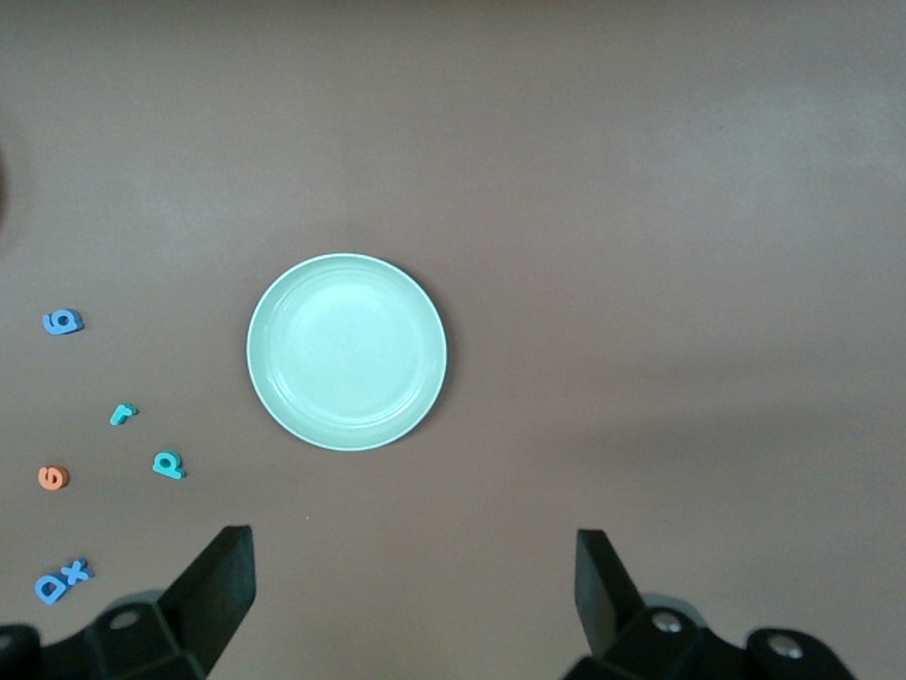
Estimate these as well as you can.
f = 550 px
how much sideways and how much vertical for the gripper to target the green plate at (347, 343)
left: 3.8 inches; up: 0.5 inches
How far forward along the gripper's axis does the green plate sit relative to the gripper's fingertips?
15.9 inches
